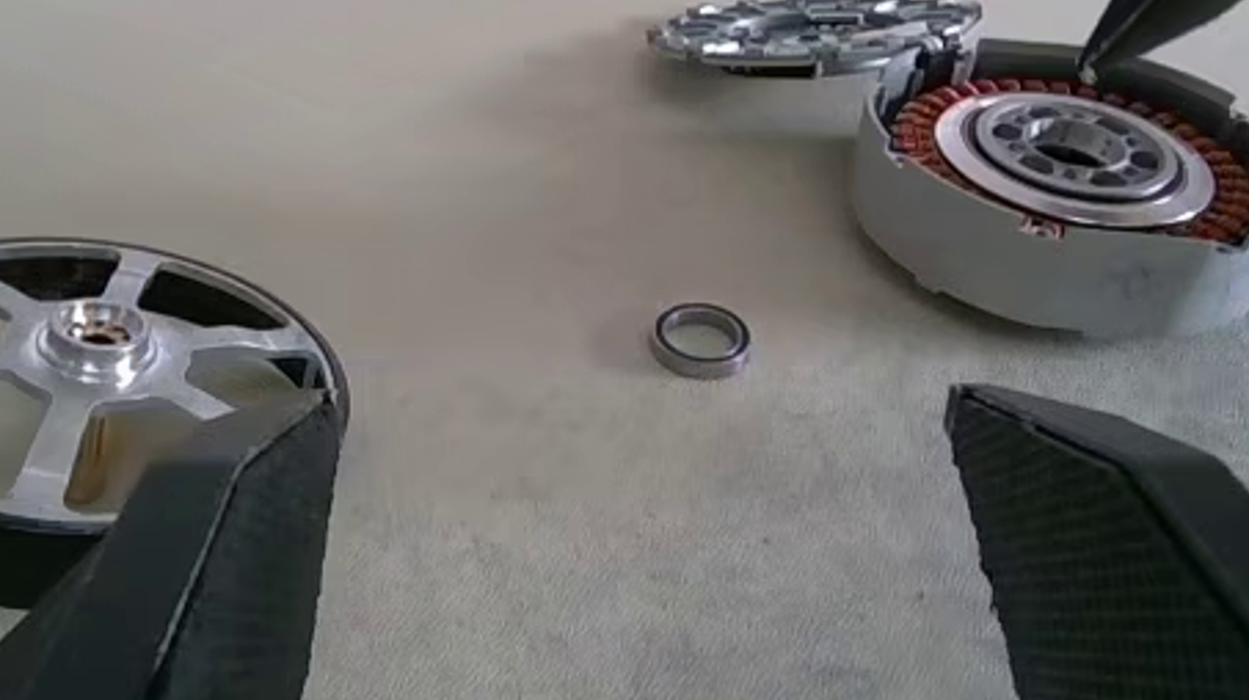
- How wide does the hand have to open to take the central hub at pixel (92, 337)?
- 0.018 m
